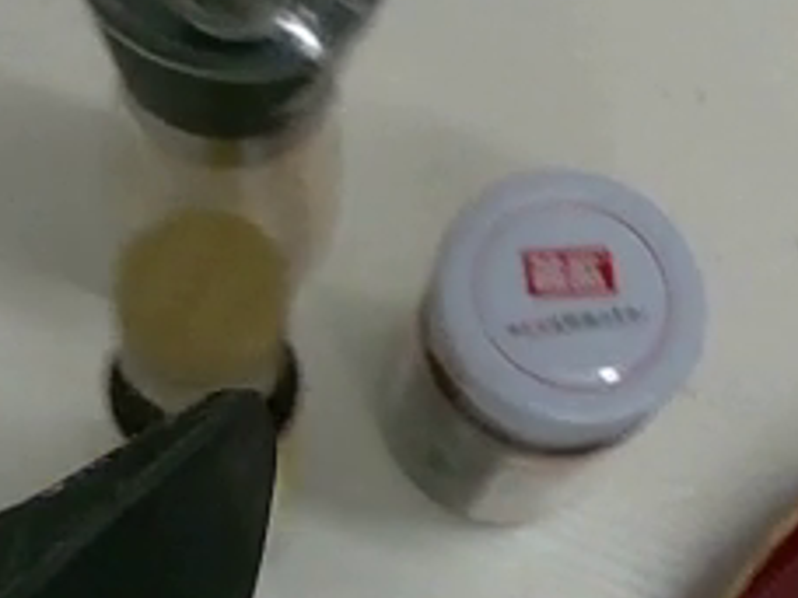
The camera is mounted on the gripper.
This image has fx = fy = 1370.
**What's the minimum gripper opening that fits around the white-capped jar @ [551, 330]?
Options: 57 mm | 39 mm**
57 mm

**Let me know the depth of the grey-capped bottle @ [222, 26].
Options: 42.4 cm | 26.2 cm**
26.2 cm

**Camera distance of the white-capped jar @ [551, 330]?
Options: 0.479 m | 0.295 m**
0.295 m

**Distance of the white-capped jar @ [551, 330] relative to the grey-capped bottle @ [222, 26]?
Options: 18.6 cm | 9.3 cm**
9.3 cm

